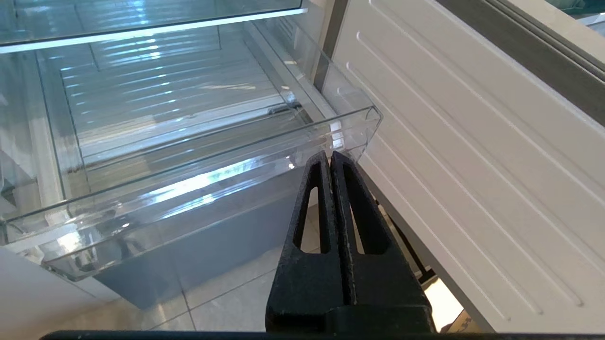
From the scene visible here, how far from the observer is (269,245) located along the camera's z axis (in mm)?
1193

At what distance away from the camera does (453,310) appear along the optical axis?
1.241 metres

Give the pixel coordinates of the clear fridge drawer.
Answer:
[188,184]

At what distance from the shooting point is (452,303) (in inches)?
48.93

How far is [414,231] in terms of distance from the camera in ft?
1.758

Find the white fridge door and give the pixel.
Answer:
(473,188)
